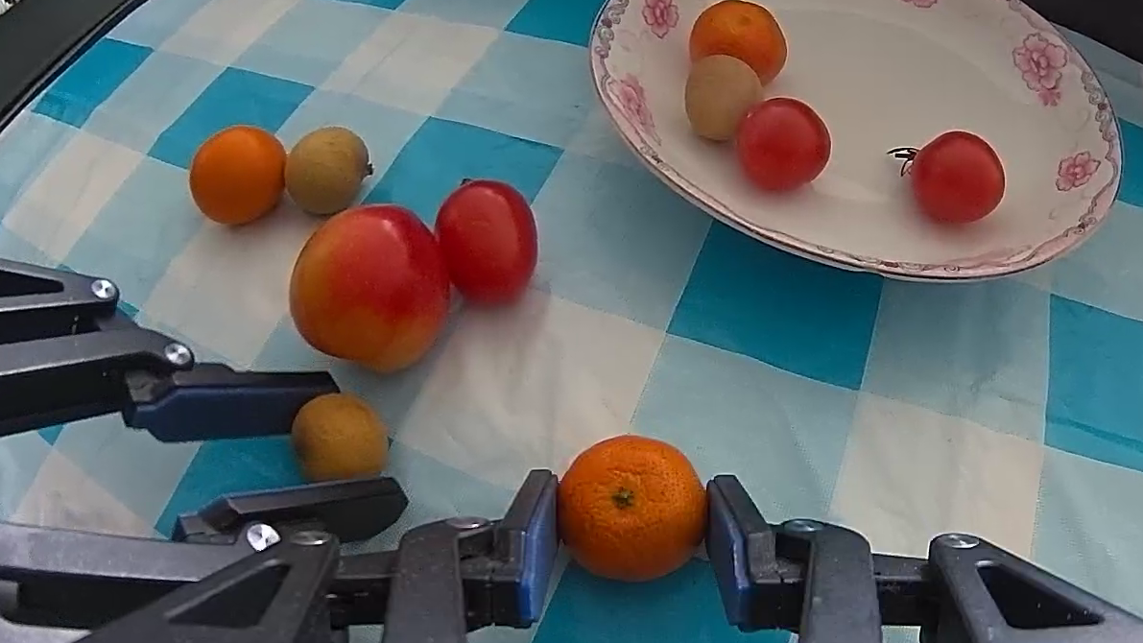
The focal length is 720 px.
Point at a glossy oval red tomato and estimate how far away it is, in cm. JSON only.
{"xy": [486, 226], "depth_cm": 18.3}
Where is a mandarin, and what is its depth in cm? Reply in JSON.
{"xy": [630, 499], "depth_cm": 12.8}
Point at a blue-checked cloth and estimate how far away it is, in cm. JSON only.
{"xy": [1131, 413], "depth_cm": 16.9}
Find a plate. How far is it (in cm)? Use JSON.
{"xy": [907, 49], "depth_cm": 24.7}
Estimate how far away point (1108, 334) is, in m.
0.185
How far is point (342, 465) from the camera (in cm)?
15.7
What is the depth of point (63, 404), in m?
0.116
